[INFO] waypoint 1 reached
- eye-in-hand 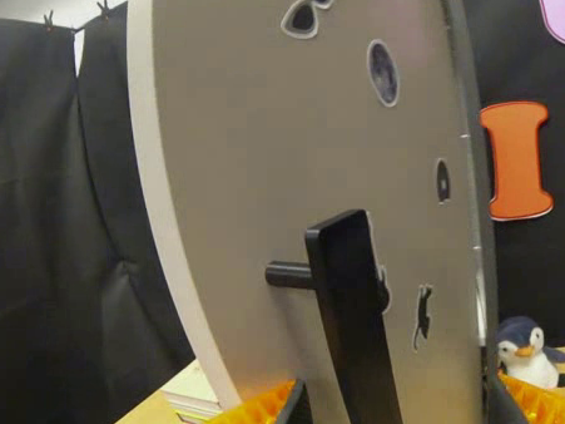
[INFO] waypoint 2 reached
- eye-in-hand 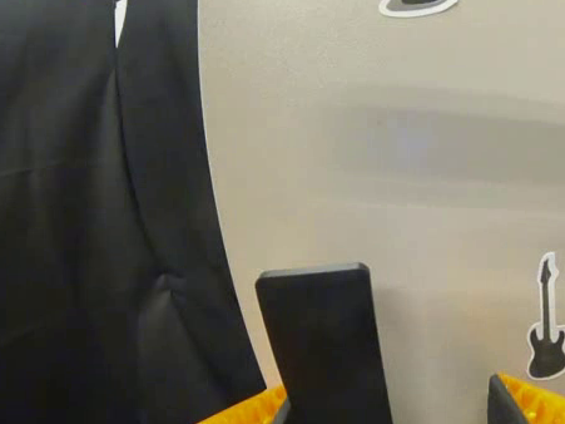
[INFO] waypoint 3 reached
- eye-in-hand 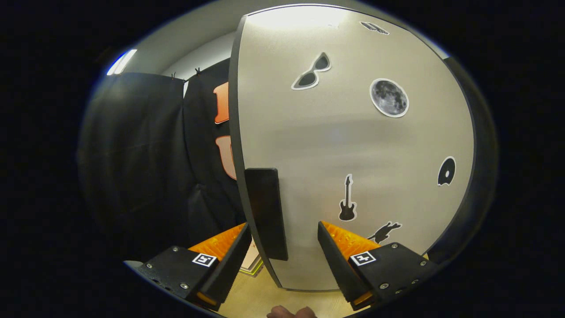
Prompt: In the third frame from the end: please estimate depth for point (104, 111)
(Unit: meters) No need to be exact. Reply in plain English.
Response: About 1.2m from the camera.

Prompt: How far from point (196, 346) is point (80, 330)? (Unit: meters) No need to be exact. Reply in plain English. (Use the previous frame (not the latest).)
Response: Roughly 0.4m.

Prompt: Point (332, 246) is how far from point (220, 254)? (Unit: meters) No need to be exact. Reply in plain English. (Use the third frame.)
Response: Around 0.1m.

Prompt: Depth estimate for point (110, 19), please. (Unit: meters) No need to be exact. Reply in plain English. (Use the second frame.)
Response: 1.3m or so.

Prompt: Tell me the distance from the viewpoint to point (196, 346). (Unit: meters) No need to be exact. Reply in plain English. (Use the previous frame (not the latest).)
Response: I'd estimate 1.3m.

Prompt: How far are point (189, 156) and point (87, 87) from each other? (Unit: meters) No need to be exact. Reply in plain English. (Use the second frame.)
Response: ~0.5m

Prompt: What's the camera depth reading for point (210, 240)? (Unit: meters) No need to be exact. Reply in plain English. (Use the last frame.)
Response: 0.1m, roughly.

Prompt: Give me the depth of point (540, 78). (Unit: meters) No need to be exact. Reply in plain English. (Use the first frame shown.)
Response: 0.7m, roughly.

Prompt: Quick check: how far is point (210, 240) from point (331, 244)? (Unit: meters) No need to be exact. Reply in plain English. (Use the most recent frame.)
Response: Close to 0.1m.

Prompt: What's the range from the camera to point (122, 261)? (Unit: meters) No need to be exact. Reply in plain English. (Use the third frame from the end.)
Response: 1.3m or so.

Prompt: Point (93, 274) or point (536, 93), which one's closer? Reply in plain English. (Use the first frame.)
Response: Point (536, 93).

